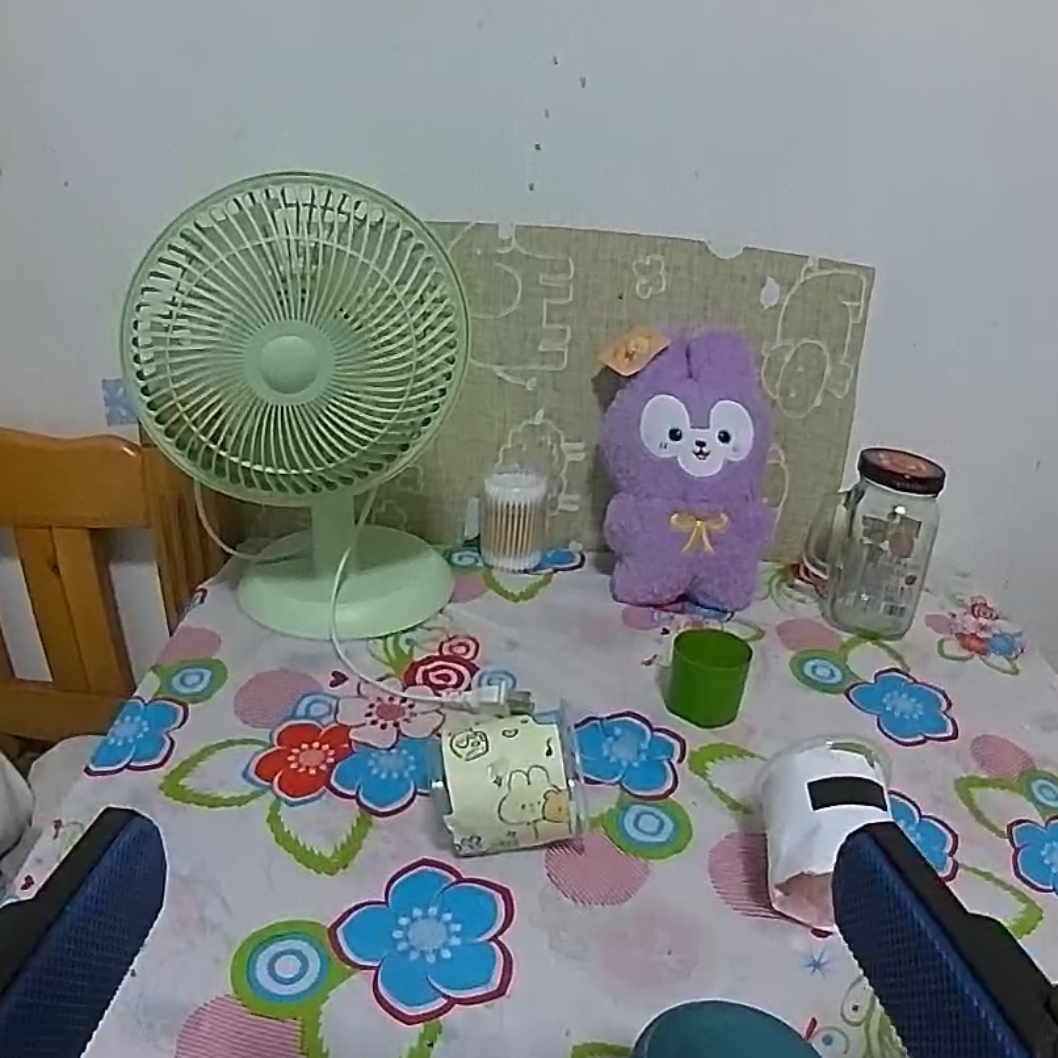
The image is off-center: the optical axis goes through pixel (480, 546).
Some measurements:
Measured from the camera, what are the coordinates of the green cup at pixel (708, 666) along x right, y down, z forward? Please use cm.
(14.2, 5.5, 52.1)

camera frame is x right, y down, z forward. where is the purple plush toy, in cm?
(15.0, -12.0, 61.0)

